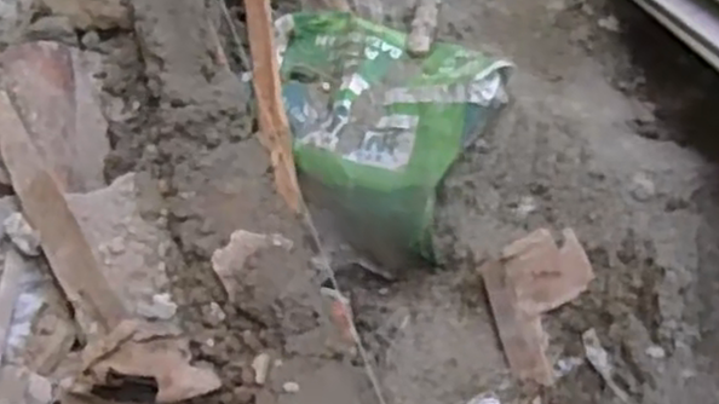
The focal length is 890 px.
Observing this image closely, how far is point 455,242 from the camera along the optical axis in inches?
35.03

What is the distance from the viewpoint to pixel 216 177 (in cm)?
84.7

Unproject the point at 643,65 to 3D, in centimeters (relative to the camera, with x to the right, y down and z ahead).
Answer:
(32.4, -15.6, 100.1)

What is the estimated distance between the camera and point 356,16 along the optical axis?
1.062 meters

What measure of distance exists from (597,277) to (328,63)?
0.407 m

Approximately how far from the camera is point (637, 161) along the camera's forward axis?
2.824 ft

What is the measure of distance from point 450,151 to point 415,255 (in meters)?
0.123

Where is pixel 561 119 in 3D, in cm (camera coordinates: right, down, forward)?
(20.7, -8.5, 90.5)

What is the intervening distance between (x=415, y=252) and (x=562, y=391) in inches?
7.86

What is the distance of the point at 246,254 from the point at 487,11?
18.14 inches

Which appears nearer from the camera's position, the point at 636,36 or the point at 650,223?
the point at 650,223

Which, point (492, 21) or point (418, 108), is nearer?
point (418, 108)

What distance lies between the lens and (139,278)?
0.845m

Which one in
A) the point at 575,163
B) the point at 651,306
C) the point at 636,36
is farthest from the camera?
the point at 636,36

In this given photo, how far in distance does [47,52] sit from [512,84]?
1.616ft

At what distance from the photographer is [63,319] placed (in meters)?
0.844

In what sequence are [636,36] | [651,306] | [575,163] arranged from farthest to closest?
1. [636,36]
2. [575,163]
3. [651,306]

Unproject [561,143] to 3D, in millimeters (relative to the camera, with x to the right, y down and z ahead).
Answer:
(205, -60, 898)

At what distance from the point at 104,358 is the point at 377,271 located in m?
0.322

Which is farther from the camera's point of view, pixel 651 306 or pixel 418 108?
pixel 418 108

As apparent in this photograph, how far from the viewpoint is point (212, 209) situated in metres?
0.834

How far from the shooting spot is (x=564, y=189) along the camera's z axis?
866 mm

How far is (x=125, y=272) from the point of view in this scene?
849 mm
